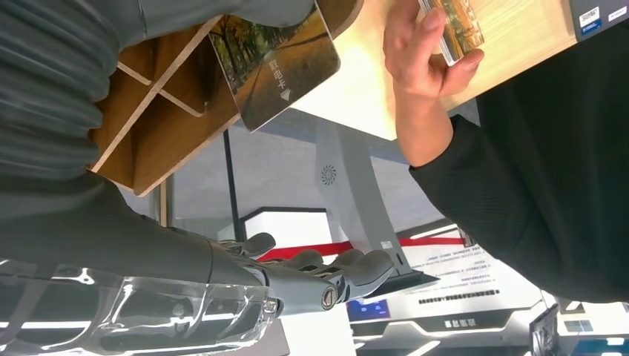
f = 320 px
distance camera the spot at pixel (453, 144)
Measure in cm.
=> 48.8 cm
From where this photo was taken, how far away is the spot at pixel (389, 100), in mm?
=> 475 mm
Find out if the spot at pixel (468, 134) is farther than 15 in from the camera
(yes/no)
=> Yes
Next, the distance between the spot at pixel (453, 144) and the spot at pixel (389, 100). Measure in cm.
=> 12.1 cm
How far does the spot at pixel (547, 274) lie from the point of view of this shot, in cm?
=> 50.2 cm
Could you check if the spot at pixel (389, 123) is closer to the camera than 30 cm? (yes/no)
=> No
